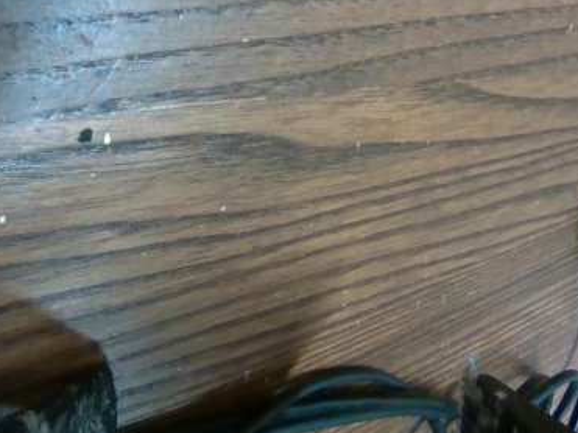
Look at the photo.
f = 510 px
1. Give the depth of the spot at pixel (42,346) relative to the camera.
~8.6 centimeters
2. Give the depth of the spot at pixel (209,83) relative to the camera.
~8.6 centimeters
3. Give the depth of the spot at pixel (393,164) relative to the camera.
~12.1 centimeters
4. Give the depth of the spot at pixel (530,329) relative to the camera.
~20.4 centimeters
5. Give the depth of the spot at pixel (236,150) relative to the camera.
~9.4 centimeters
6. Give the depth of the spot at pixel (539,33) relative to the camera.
~13.7 centimeters
